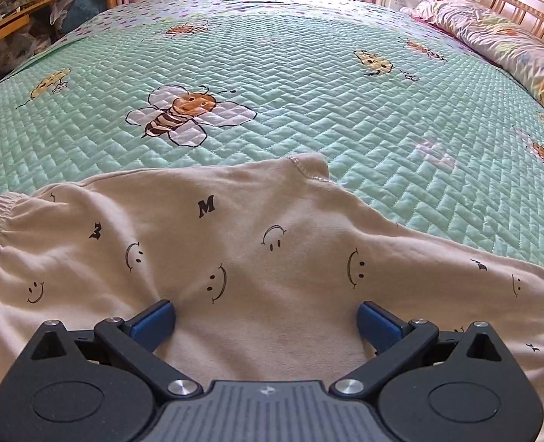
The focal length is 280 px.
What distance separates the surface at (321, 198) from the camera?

17.7 cm.

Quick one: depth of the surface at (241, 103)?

28.5 cm.

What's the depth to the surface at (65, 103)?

30.5 cm.

